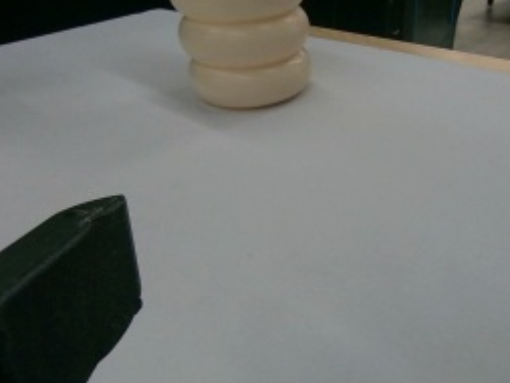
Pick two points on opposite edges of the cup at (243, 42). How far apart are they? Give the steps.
Physical span ~ 9.2 cm
Endpoints: (182, 42), (305, 42)
Span in the image = 305 - 182 = 123 px
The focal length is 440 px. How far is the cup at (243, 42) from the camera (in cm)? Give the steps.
Depth = focal length * physical span / span in the image = 440 * 9.2 / 123 = 32.9 cm
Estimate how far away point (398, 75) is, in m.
0.400
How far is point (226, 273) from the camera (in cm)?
20.1
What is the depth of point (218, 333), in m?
0.174
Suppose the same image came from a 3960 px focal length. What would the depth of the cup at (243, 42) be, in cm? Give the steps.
Depth = focal length * physical span / span in the image = 3960 * 9.2 / 123 = 296.2 cm
